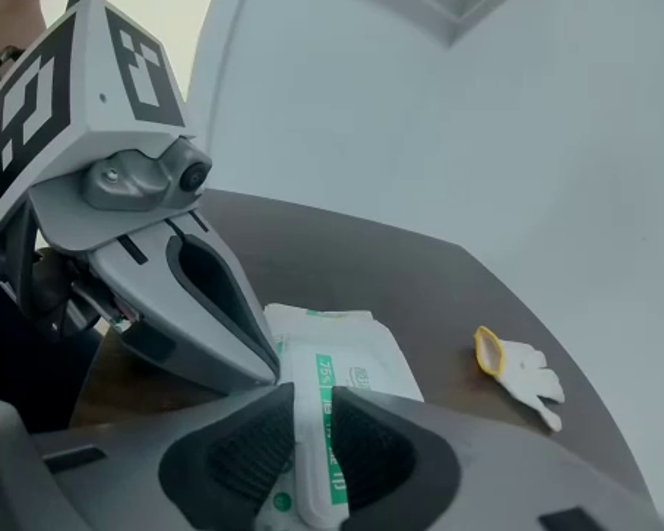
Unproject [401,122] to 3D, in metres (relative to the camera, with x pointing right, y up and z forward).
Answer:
(0.343, 0.690, 0.961)

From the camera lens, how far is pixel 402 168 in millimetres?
1091

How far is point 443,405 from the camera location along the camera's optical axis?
181mm

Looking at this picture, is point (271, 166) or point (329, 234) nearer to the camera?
point (329, 234)

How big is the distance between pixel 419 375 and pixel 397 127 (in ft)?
3.65

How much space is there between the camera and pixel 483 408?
0.619ft

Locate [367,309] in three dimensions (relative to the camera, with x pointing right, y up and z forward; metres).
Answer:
(0.045, -0.054, 0.273)

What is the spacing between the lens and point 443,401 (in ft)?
0.61

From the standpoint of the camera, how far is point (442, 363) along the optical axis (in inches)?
9.08

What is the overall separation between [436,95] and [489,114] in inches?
14.02

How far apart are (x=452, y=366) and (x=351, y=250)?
0.808ft

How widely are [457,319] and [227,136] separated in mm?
1058

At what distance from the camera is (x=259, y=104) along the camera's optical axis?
80.1 cm

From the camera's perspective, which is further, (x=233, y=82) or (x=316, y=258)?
(x=233, y=82)

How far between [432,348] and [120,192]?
11.86 inches

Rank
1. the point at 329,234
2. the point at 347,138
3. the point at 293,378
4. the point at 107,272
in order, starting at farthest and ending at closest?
the point at 347,138
the point at 329,234
the point at 293,378
the point at 107,272

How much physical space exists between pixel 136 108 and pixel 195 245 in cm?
7.5

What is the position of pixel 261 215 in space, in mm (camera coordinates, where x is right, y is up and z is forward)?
(-136, 97, 410)

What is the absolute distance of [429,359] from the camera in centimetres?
23.0

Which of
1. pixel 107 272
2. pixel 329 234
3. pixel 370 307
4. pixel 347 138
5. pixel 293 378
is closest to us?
pixel 107 272

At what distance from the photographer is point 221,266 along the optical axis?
12.5 cm

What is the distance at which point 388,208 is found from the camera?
119.4cm

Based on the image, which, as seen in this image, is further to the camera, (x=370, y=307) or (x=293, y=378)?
(x=370, y=307)
